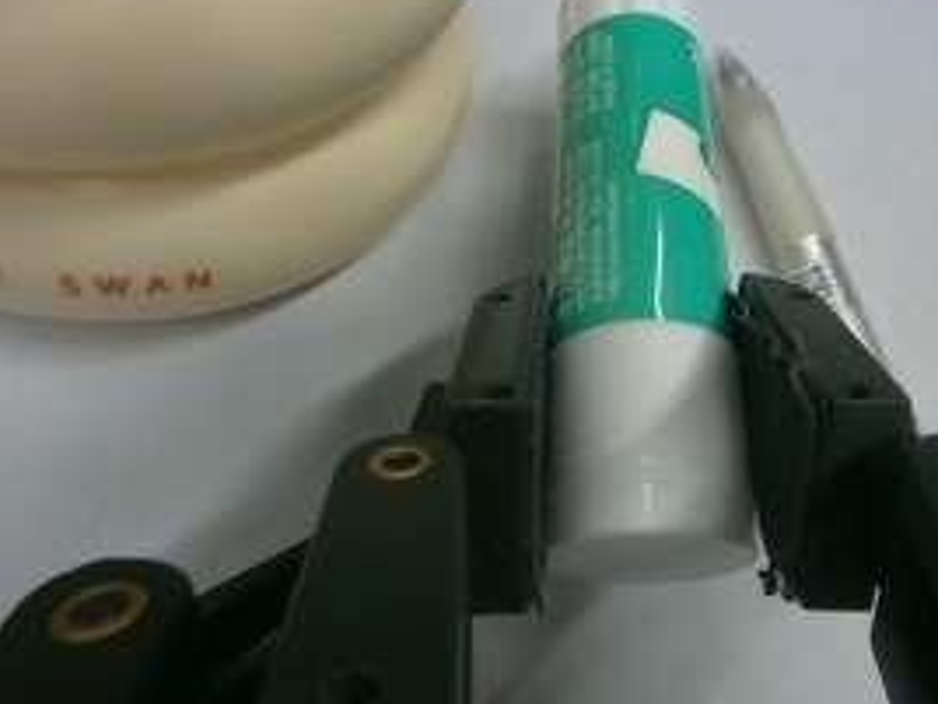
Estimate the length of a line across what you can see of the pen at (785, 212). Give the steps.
Real size ≈ 1.2 cm
Opposite edges: (760, 225), (814, 199)
Apparent size = √((814 - 760)² + (225 - 199)²) = 60 px
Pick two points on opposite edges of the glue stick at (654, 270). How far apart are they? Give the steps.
Real size ≈ 2.0 cm
Opposite edges: (554, 278), (722, 266)
Apparent size = √((722 - 554)² + (278 - 266)²) = 168 px
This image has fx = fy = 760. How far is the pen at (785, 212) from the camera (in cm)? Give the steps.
Distance = focal length × real size / apparent size = 760 × 1.2 / 60 = 15.2 cm
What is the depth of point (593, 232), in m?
0.09
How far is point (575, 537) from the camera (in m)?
0.08
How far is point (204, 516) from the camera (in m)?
0.10
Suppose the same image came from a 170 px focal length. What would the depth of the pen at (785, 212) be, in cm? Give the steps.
Distance = focal length × real size / apparent size = 170 × 1.2 / 60 = 3.4 cm
